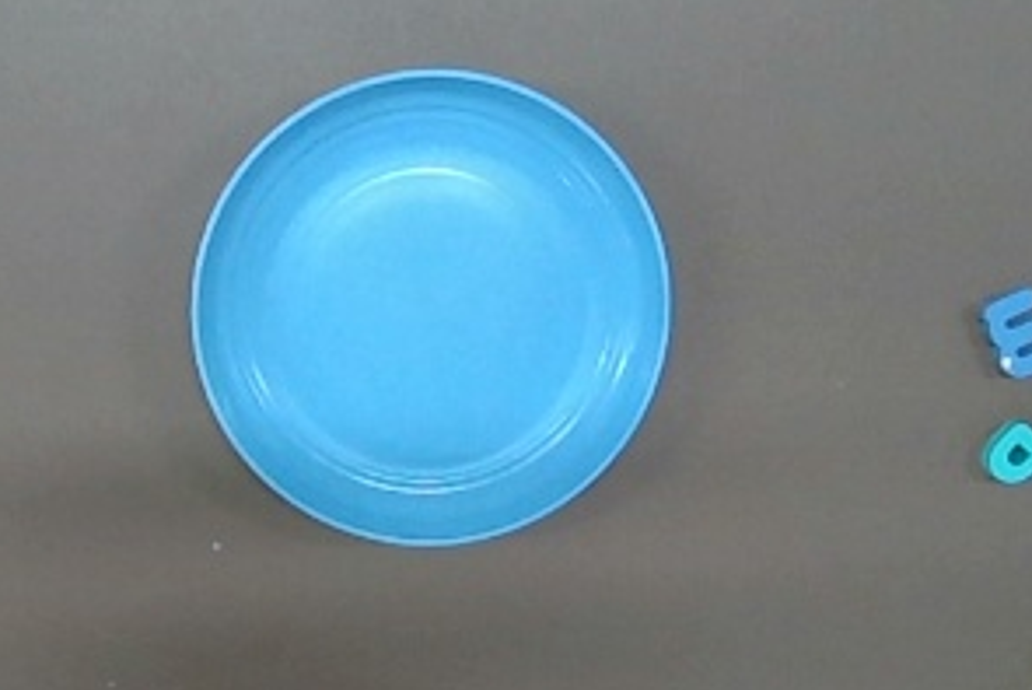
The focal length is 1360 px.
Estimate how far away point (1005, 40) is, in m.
0.57
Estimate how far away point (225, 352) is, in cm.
56.6
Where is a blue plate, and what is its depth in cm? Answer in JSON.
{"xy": [432, 271], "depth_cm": 57.7}
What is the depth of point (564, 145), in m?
0.56
